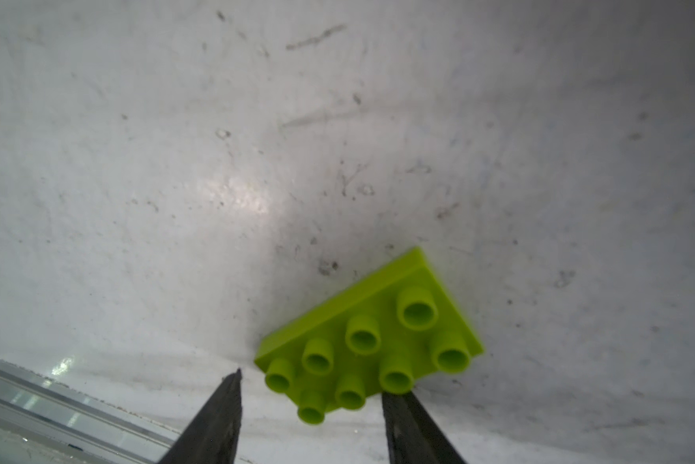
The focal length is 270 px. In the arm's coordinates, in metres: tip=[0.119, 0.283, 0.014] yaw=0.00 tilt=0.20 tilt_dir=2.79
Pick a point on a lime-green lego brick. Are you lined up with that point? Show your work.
Lime-green lego brick: at (371, 299)
Where the gripper would land: (317, 388)
Gap right in the image ≈ 0.016 m
Gap up in the image ≈ 0.040 m
Image right, in the arm's axes = (cos(yaw), sin(yaw)) = (cos(0.00), sin(0.00)) = (1.000, 0.000)
Image up, in the arm's axes = (-sin(yaw), cos(yaw)) = (0.000, 1.000)
Move = gap right × image right + gap up × image up = 0.016 × (1.000, 0.000) + 0.040 × (0.000, 1.000) = (0.016, 0.040) m
Target = tip + move = (0.119, 0.283) + (0.016, 0.040) = (0.135, 0.323) m
Distance to move = √(0.016² + 0.040²) = 0.043 m
Lined up (within 0.02 m)? 0.043 ≥ 0.02, so no
